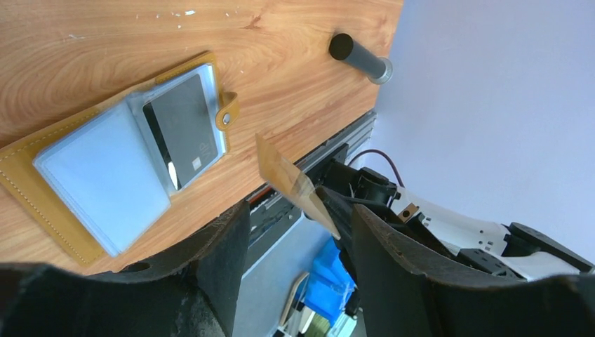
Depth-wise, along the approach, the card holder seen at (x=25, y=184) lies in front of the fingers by 1.8 cm.
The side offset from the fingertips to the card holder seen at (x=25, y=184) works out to 15.2 cm to the left.
